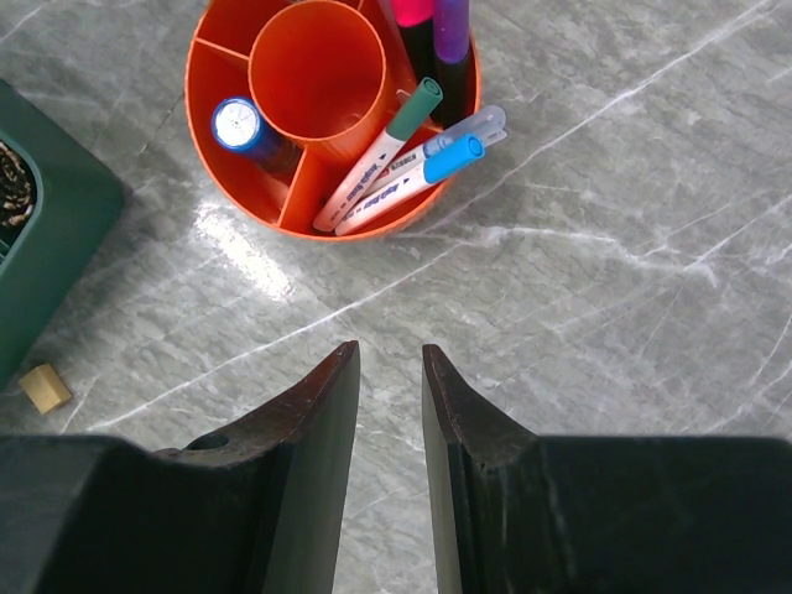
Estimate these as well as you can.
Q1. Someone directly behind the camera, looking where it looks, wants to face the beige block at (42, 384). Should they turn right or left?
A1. Left

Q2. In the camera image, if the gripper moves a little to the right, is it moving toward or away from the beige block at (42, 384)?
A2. Away from

